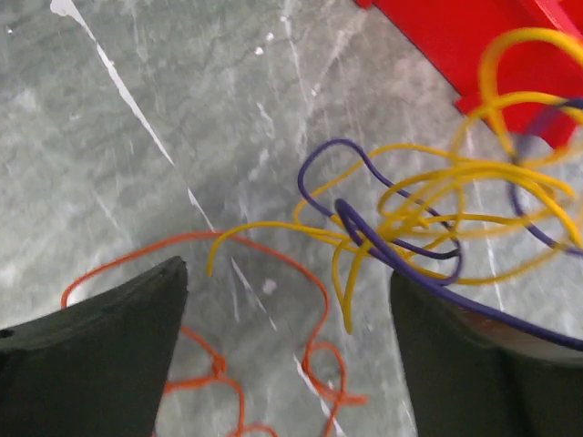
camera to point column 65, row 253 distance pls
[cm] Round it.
17 cm or so.
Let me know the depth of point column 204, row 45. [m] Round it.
About 0.20 m.
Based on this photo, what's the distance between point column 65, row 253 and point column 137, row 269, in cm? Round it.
Approximately 3 cm.
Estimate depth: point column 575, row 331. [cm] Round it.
It's roughly 25 cm from the lens.
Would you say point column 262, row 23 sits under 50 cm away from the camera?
Yes.
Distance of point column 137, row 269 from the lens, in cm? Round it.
18 cm from the camera.
